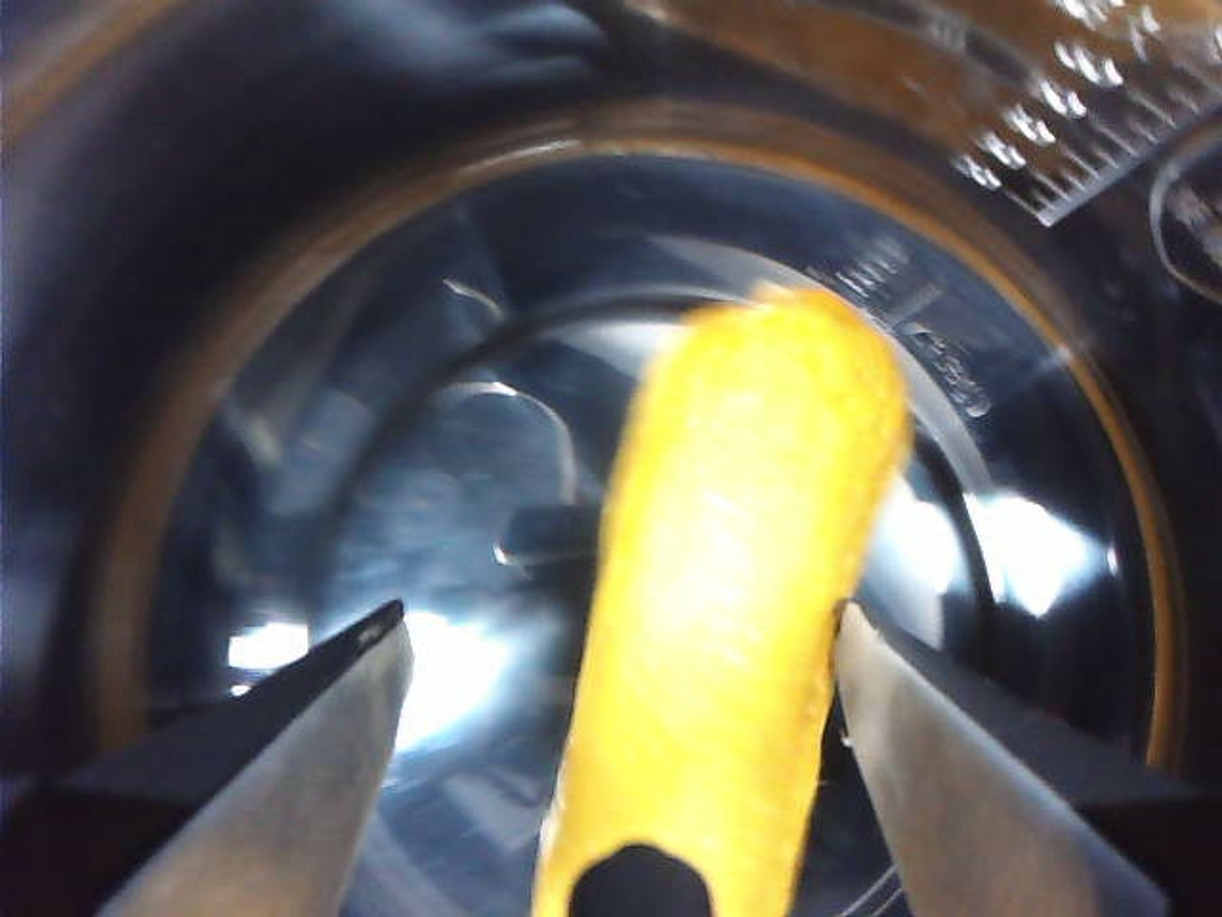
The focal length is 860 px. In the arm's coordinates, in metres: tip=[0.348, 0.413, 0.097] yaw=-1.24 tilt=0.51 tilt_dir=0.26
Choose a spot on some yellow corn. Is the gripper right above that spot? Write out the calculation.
Yellow corn: pixel (737, 633)
Going straight down, the gripper lands at: (625, 622)
Gap right in the image ≈ 0.015 m
Gap up in the image ≈ -0.001 m
Image right, in the arm's axes = (cos(yaw), sin(yaw)) = (cos(-1.24), sin(-1.24)) = (0.325, -0.946)
Image up, in the arm's axes = (-sin(yaw), cos(yaw)) = (0.946, 0.325)
Move = gap right × image right + gap up × image up = 0.015 × (0.325, -0.946) + (-0.001) × (0.946, 0.325) = (0.004, -0.015) m
New position = tip + move = (0.348, 0.413) + (0.004, -0.015) = (0.352, 0.398) m
Length of the move = √(0.004² + (-0.015)²) = 0.016 m
Lined up (within 0.02 m)? 0.016 < 0.02, so yes
